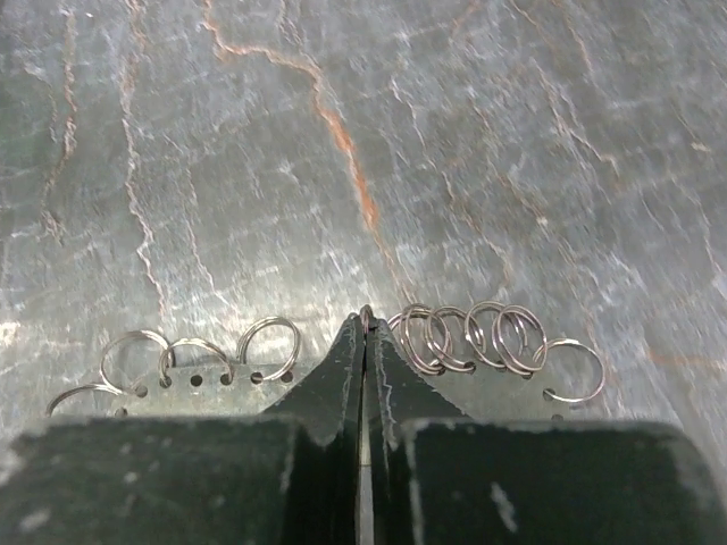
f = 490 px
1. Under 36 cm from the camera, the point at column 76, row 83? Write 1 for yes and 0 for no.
1
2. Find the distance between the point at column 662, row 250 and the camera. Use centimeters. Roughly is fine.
Depth: 18 cm.
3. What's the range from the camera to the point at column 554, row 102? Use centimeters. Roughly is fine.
Roughly 20 cm from the viewpoint.
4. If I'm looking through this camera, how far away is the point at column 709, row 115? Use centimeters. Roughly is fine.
That's 19 cm.
